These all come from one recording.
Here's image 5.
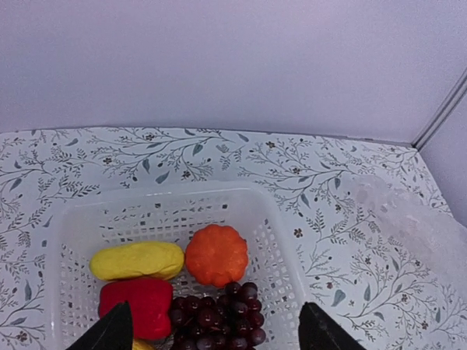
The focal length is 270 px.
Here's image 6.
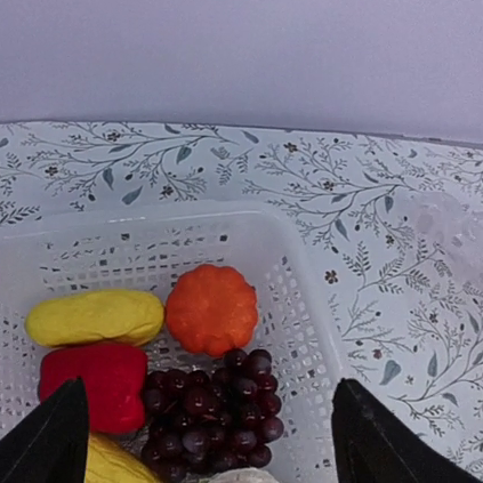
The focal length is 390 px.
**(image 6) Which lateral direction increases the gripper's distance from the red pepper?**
right

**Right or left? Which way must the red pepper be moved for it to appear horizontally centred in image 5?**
right

